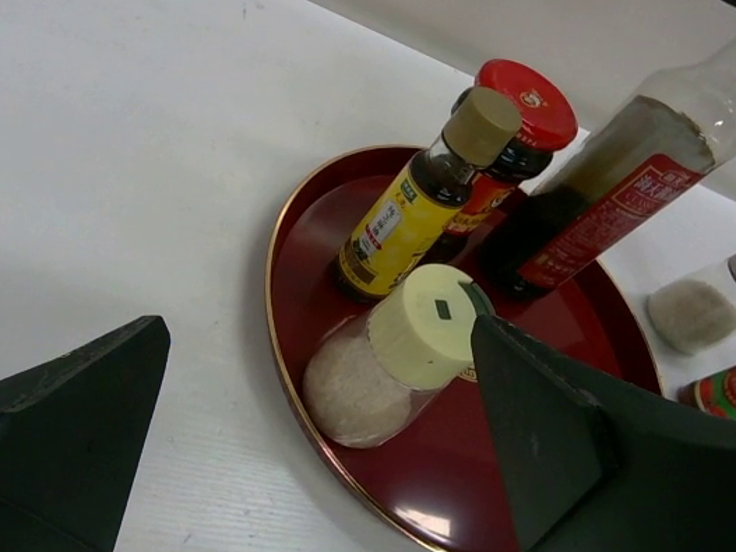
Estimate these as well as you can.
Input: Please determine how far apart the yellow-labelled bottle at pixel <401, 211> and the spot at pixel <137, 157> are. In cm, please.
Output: 17.8 cm
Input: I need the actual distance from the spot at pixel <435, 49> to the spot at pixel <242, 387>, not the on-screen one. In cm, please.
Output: 44.8 cm
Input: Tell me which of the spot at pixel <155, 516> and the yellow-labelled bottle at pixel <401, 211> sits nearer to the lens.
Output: the spot at pixel <155, 516>
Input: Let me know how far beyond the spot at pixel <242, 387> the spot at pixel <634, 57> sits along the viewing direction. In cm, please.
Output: 30.0 cm
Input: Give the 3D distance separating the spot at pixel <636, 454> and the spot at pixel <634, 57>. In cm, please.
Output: 63.1 cm
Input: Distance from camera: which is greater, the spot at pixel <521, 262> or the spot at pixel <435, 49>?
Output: the spot at pixel <435, 49>
